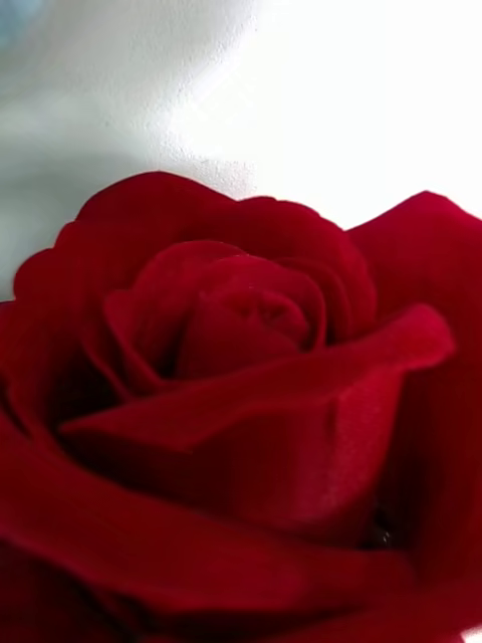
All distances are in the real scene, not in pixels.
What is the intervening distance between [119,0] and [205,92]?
0.077 ft

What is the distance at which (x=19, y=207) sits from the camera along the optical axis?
8.5cm

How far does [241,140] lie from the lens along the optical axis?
0.261 ft

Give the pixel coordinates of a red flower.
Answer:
[231,403]

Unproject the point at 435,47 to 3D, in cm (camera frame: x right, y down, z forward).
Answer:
(3.8, -5.2, 7.4)

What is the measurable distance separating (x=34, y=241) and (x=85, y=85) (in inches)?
1.34

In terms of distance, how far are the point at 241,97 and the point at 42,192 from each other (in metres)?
0.046

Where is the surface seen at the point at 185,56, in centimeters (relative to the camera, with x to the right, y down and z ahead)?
(-1.0, -5.2, 7.7)

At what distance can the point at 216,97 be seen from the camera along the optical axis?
0.078m

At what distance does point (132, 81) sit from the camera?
0.078 meters

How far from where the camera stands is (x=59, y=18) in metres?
0.077

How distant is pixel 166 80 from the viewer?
0.078 meters

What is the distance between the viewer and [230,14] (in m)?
0.075

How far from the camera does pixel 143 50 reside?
0.253 ft
